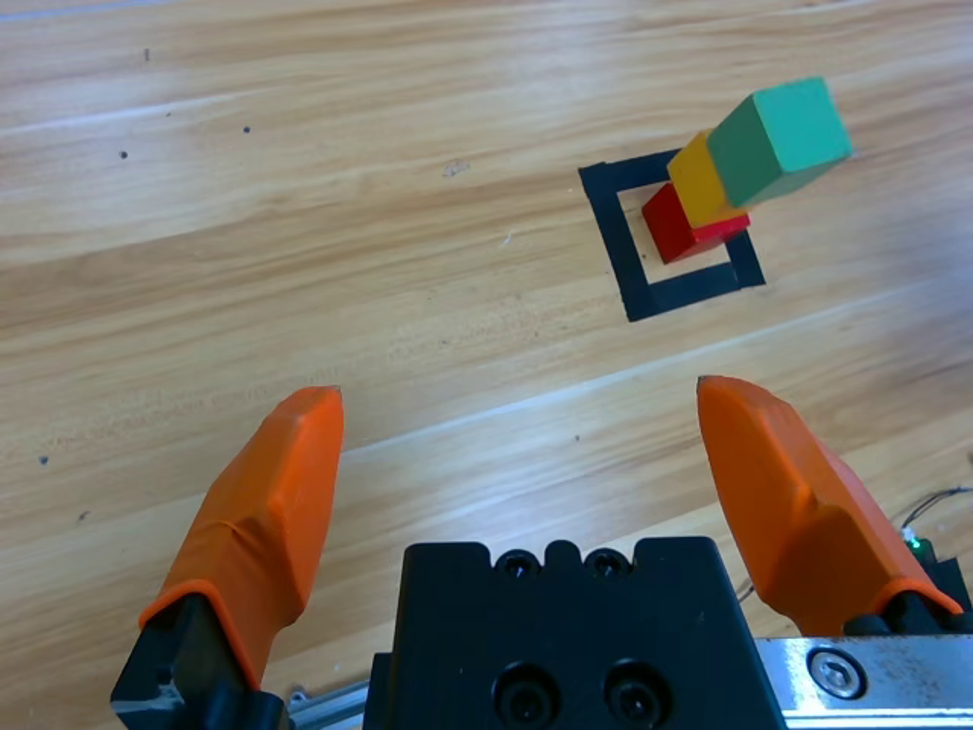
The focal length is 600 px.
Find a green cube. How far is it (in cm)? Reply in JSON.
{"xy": [785, 136], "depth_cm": 26.4}
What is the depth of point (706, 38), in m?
0.412
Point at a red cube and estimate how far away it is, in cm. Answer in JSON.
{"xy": [677, 239], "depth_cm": 35.4}
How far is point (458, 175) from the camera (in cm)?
36.1
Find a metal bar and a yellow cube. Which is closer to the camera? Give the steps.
Metal bar: pixel (867, 683), depth ≈ 6.8 cm
Yellow cube: pixel (694, 175), depth ≈ 32.1 cm
Comparison: 6.8 < 32.1
Closer to the camera: metal bar
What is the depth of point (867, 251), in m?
0.407
